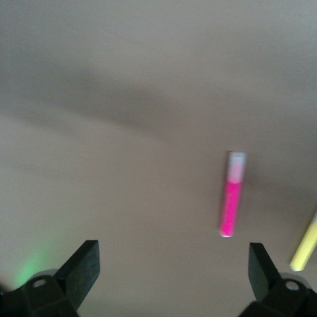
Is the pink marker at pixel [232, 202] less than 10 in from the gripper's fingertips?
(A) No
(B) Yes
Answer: B
